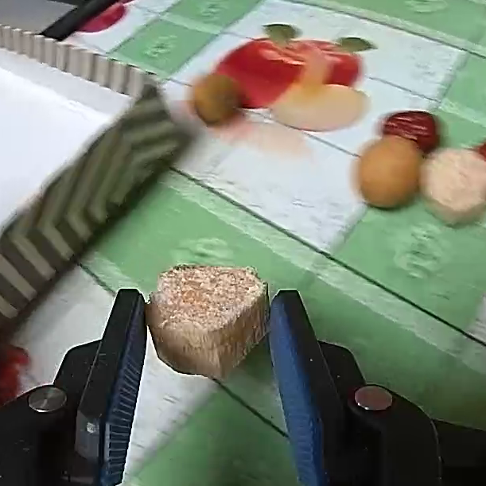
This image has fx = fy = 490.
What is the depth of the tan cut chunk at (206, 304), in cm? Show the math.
True size ≈ 2.8 cm
Endpoints: (203, 375), (209, 266)
Apparent size = √((209 − 203)² + (375 − 266)²) = 109 px
Distance from the camera = focal length × true size / apparent size = 490 × 2.8 / 109 = 12.6 cm
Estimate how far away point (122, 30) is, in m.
0.32
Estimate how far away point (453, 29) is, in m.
0.24
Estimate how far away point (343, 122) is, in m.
0.21
